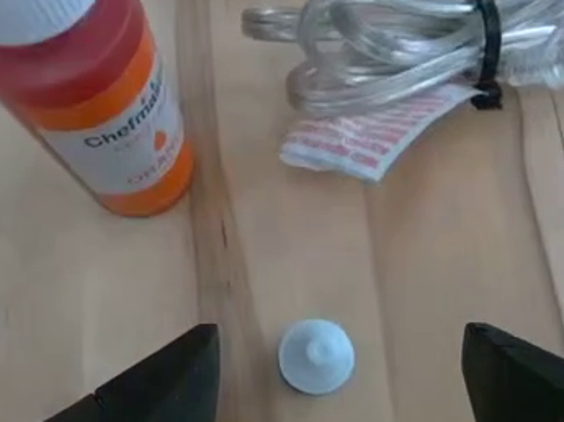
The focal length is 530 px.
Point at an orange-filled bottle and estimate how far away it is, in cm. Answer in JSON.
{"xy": [46, 28], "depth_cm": 8.4}
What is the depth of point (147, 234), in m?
0.16
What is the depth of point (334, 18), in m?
0.14
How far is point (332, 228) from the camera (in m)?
0.17
